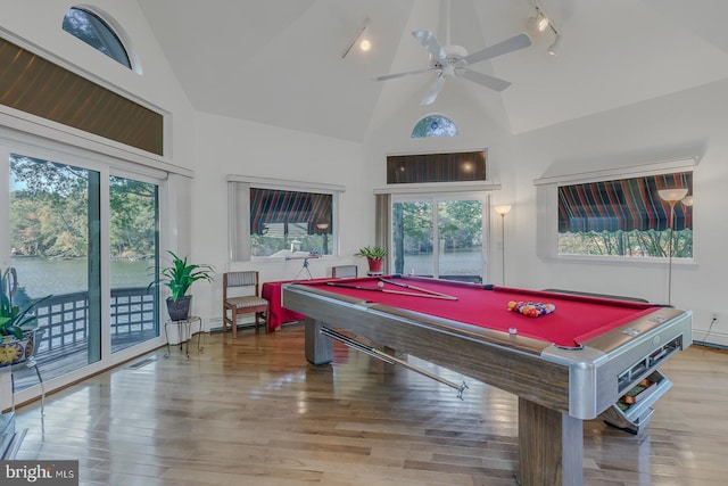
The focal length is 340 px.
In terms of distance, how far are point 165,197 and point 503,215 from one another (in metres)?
4.84

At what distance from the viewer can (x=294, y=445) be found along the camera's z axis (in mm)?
2049

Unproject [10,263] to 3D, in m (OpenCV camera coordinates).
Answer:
(-2.64, 0.15, 2.55)

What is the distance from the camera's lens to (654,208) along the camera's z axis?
4203mm

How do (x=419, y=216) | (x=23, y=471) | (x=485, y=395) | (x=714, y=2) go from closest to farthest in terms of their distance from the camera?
(x=23, y=471)
(x=485, y=395)
(x=714, y=2)
(x=419, y=216)

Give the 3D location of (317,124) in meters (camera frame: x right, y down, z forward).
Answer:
(-0.73, -1.86, 5.39)

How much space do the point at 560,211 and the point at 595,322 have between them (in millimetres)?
3776

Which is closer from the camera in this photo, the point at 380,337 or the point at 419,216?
the point at 380,337

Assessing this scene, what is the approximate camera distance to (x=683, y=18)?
11.2ft

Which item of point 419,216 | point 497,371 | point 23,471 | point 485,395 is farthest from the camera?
point 419,216

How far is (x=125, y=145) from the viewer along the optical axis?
3467 mm

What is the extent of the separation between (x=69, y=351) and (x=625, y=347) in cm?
410

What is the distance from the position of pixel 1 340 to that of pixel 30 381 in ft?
2.76

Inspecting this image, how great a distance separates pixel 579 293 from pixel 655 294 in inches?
31.5

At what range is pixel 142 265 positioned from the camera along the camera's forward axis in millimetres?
3889

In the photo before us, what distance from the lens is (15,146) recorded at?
2586mm

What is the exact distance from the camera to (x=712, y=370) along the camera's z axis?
3.13m

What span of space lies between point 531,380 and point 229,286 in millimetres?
4118

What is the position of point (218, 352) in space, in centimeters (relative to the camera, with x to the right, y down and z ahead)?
(-159, 120, 376)

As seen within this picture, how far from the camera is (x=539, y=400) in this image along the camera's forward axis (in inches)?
52.8

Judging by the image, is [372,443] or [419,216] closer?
[372,443]

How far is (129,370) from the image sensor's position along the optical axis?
3.27 meters

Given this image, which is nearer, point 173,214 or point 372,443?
point 372,443
